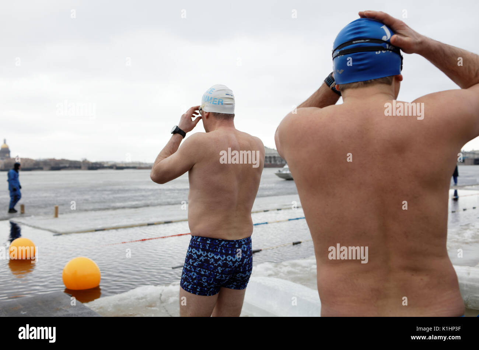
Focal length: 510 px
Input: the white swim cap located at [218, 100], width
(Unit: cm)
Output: 16
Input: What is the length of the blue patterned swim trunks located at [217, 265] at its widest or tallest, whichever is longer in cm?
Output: 35
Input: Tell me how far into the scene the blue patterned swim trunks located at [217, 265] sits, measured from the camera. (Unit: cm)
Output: 237
